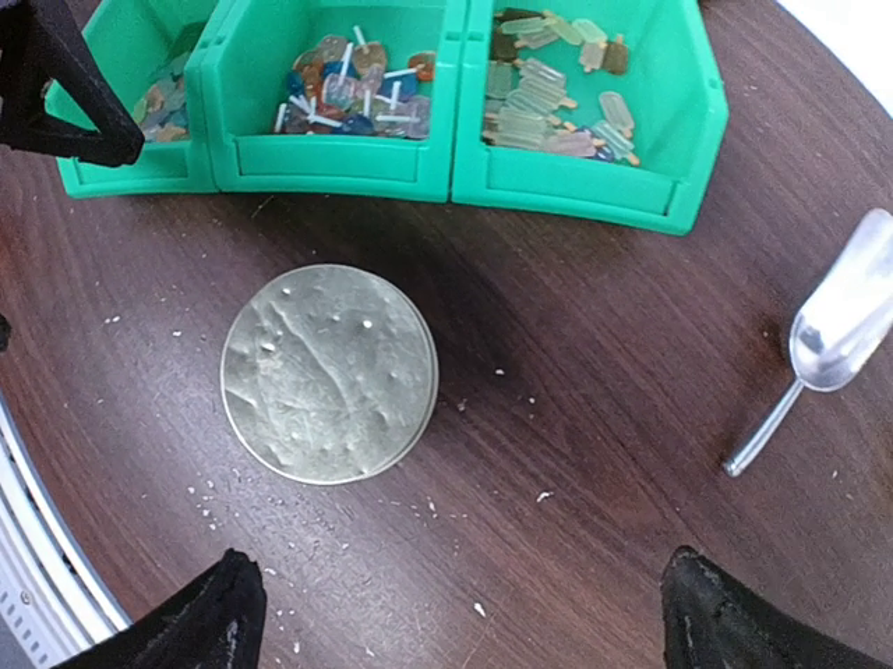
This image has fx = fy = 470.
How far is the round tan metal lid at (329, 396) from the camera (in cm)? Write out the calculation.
Physical span ≈ 8.1 cm
Edge pixels: (329, 265), (329, 484)
Span in the image = 484 - 265 = 219 px
Distance from the camera = focal length * physical span / span in the image = 470 * 8.1 / 219 = 17.4 cm
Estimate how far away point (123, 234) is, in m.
0.250
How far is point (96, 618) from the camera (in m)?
0.207
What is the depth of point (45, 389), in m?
0.233
